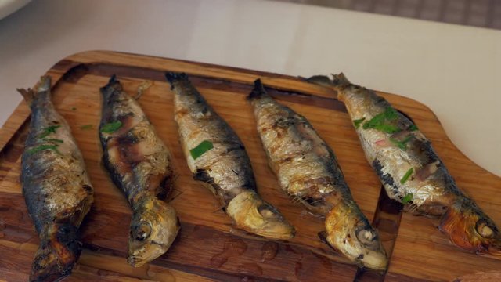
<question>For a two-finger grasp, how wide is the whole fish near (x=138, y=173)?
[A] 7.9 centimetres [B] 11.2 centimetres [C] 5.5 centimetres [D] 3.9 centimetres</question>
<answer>D</answer>
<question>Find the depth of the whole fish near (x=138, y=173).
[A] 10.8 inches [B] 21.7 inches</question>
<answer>B</answer>
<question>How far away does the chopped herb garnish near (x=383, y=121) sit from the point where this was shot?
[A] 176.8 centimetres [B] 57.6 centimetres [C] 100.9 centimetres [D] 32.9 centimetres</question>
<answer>B</answer>
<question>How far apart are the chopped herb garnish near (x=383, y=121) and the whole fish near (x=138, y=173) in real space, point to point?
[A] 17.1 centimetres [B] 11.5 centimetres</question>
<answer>A</answer>
